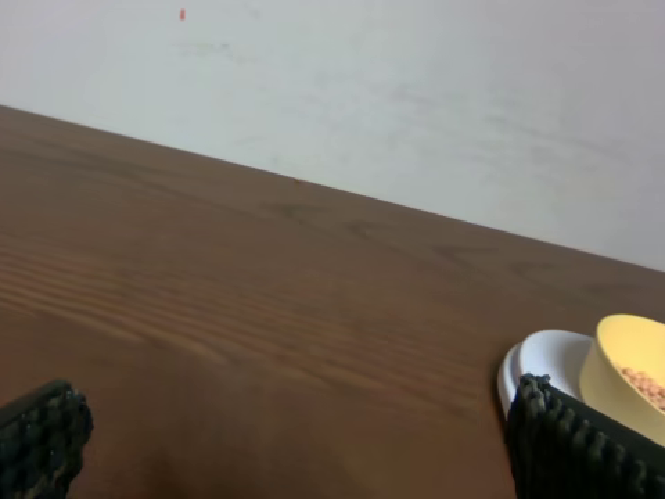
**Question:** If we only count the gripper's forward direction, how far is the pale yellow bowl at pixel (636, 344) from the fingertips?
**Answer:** Looks like 201 millimeters.

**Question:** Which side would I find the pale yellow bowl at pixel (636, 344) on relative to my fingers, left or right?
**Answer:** Right.

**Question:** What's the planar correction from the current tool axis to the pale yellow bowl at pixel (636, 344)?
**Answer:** Go 252 millimeters to the right and 140 millimeters down.

